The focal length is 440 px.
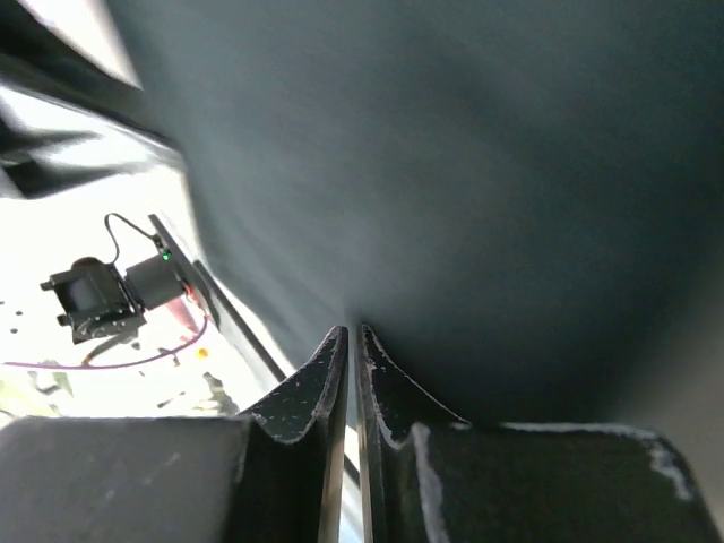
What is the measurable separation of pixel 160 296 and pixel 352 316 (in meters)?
0.468

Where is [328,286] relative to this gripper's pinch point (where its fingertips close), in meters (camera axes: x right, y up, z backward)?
(-0.008, 0.016, -0.008)

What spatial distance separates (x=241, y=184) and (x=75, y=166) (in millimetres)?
105

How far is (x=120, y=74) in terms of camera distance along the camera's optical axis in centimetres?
22.4

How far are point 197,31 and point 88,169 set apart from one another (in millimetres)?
122

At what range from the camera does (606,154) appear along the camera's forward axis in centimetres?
6.2

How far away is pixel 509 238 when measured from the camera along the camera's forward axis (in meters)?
0.082

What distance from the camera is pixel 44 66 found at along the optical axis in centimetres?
20.5

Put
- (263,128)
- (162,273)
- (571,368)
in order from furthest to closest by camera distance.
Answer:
(162,273), (263,128), (571,368)

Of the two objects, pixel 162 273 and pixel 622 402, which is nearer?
pixel 622 402

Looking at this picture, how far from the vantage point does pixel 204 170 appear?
0.206 metres

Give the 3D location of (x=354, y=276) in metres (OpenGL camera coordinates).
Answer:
(-0.002, 0.000, -0.135)

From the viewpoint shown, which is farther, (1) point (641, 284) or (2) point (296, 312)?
(2) point (296, 312)

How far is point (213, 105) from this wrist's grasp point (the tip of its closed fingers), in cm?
9.6

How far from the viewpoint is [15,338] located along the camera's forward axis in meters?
0.463

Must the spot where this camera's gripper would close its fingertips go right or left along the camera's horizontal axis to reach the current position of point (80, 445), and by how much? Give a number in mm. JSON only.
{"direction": "left", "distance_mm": 17}

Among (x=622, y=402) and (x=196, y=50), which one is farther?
(x=196, y=50)

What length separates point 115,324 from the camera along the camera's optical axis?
0.515m

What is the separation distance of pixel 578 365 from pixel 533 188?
0.036 meters

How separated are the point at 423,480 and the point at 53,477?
2.7 centimetres

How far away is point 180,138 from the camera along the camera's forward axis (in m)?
0.207

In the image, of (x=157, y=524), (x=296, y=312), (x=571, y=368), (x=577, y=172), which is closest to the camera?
(x=157, y=524)

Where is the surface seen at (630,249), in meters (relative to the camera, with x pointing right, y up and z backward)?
(0.040, 0.004, -0.066)

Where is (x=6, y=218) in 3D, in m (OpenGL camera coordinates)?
(-0.581, 0.092, -0.715)

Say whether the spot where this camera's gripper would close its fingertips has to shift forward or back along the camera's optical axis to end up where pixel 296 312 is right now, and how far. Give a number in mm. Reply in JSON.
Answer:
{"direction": "forward", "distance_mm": 53}

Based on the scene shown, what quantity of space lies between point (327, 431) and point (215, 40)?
120 millimetres

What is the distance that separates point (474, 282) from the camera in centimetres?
9.4
